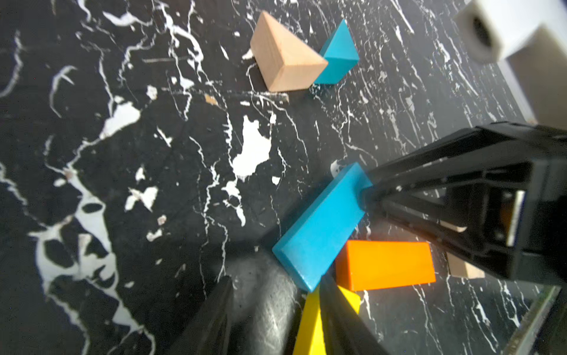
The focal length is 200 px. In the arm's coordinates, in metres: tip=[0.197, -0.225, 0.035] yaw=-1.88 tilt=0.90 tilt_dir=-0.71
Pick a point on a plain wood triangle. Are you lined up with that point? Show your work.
Plain wood triangle: at (298, 54)
Where the gripper would land if lowered vertically: (259, 278)
Error right in the picture: about 0.011 m
Error up in the picture: about 0.132 m
Picture right, in the arm's axes = (cos(yaw), sin(yaw)) = (cos(-1.88), sin(-1.88)) = (-0.304, -0.953)
Picture up, in the arm's axes = (-sin(yaw), cos(yaw)) = (0.953, -0.304)
Move = error right * picture right + error up * picture up = 0.011 * (-0.304, -0.953) + 0.132 * (0.953, -0.304) = (0.122, -0.051) m
New position = tip + move = (0.197, -0.225) + (0.122, -0.051) = (0.319, -0.276) m
Length of the move = sqrt(0.122^2 + (-0.051)^2) = 0.132 m
Lined up (within 0.02 m)? 0.132 >= 0.02, so no
